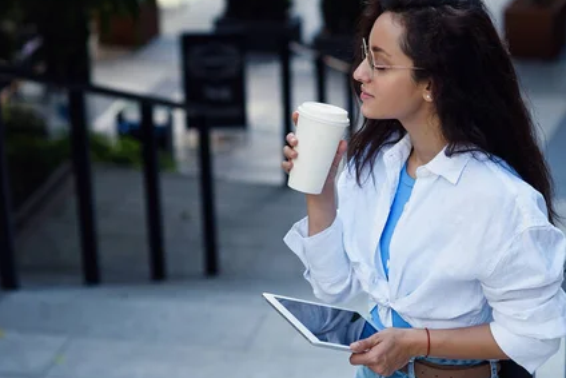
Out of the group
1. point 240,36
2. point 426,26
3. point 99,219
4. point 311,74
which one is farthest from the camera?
point 311,74

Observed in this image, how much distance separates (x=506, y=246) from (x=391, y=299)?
0.27 metres

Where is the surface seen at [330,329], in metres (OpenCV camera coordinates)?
(0.09, 0.26, 2.39)

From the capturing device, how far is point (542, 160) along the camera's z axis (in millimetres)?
2339

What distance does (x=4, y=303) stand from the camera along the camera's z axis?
527cm

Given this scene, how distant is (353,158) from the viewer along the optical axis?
252cm

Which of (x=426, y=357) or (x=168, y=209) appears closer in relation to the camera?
(x=426, y=357)

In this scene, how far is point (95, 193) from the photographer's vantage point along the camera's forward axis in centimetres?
877

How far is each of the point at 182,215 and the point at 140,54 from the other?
25.8 feet

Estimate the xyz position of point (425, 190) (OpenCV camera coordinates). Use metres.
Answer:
(0.25, 0.00, 2.28)

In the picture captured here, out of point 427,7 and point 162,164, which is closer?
point 427,7

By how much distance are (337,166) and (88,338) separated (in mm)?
2561

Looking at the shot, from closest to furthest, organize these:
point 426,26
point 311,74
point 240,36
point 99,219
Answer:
point 426,26 → point 99,219 → point 240,36 → point 311,74

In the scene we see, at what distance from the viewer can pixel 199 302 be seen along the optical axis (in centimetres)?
542

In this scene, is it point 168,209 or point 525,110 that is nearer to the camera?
point 525,110

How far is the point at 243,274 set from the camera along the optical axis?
23.9 feet

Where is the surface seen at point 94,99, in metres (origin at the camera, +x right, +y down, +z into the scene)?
(-2.07, -0.98, 14.23)

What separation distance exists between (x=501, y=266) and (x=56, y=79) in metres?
3.87

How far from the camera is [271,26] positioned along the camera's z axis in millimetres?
15275

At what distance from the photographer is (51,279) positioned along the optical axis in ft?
22.1

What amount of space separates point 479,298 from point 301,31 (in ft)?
43.9

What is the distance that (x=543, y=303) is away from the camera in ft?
7.23

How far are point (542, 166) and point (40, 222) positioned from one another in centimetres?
615
